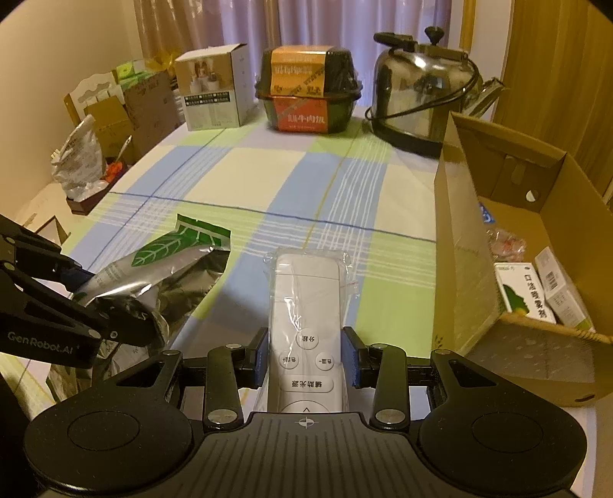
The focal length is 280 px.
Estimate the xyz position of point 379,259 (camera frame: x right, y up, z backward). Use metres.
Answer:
(0.084, 0.007, -0.318)

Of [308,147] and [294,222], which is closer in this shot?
[294,222]

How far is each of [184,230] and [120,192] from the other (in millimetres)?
369

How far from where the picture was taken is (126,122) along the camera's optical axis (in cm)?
91.0

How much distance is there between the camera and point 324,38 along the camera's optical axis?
3.652ft

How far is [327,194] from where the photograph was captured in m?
0.397

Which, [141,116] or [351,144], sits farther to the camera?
[141,116]

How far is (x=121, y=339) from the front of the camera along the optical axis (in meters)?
0.133

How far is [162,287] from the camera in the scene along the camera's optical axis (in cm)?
15.2

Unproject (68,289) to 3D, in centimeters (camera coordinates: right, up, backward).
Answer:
(-16.1, -1.5, -14.6)

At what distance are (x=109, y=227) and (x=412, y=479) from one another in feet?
1.594

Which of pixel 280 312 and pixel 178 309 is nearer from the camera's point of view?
pixel 280 312

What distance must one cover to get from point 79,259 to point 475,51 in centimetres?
113.6

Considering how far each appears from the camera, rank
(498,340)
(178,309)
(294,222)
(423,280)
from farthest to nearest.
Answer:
(294,222) > (423,280) > (178,309) > (498,340)

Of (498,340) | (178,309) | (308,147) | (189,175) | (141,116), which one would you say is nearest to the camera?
(498,340)

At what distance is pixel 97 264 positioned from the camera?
1.078 feet

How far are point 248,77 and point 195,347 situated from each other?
584 mm

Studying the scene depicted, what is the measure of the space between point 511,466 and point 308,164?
0.467m

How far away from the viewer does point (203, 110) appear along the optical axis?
1.746 ft

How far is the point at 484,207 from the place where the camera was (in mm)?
325

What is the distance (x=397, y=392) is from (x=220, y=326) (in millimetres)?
231

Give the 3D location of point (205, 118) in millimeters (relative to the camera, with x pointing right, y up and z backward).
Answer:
(-221, 328, -549)

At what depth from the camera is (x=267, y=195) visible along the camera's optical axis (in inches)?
15.82
